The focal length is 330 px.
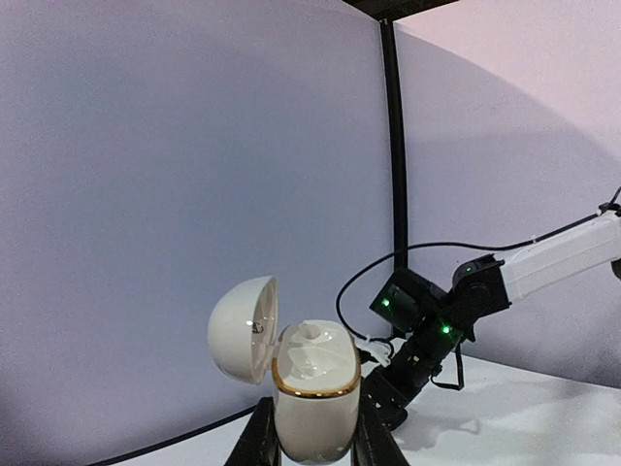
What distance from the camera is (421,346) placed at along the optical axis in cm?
38.5

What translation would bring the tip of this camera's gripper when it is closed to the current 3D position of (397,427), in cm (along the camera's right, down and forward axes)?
(16.8, 29.4, 42.3)

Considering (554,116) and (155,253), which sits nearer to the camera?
(155,253)

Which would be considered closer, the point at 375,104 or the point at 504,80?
the point at 504,80

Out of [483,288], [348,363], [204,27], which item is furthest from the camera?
[204,27]

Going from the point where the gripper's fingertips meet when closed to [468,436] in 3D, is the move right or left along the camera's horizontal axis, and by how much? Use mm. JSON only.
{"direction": "right", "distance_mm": 283}

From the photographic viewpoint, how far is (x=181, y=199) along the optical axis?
52.6cm

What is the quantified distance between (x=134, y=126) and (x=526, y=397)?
87.8 centimetres

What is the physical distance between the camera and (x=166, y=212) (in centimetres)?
51.0

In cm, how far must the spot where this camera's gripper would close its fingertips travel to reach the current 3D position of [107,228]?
47.3

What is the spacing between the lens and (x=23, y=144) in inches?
13.95

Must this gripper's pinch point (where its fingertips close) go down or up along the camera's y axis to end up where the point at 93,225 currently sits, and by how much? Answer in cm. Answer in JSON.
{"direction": "up", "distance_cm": 6.7}

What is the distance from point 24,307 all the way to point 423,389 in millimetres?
754

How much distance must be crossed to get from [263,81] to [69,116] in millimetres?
365

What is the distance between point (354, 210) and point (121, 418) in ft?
2.228

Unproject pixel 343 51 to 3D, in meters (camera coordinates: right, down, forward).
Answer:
(0.102, -0.453, 0.740)

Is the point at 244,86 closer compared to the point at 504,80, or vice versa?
the point at 244,86

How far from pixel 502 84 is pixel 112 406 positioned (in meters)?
1.054

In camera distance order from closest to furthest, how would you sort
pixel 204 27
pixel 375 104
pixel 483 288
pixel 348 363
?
pixel 348 363 → pixel 483 288 → pixel 204 27 → pixel 375 104

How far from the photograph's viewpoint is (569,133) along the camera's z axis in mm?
545

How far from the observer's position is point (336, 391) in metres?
0.075

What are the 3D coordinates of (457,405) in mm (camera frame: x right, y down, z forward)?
(306, 338, 552)

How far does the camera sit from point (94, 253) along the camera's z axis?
0.439 meters

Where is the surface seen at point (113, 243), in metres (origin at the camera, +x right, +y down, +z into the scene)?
(-0.294, 0.013, 0.458)

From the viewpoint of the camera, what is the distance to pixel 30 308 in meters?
0.374

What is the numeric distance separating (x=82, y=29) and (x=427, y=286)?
628 millimetres

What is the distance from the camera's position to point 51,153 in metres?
0.383
